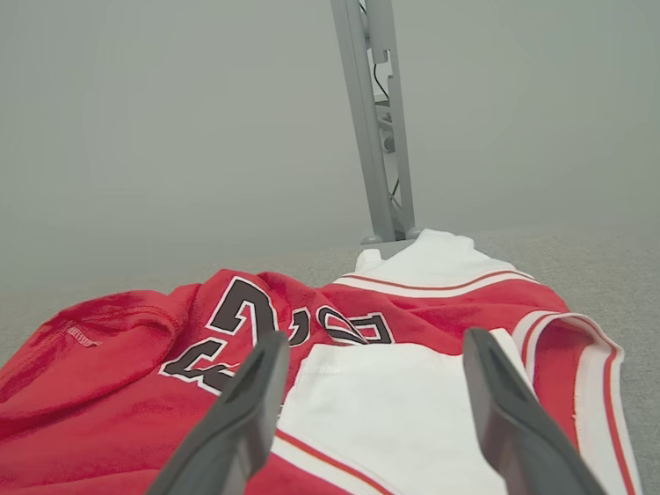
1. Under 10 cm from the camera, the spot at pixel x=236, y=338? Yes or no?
no
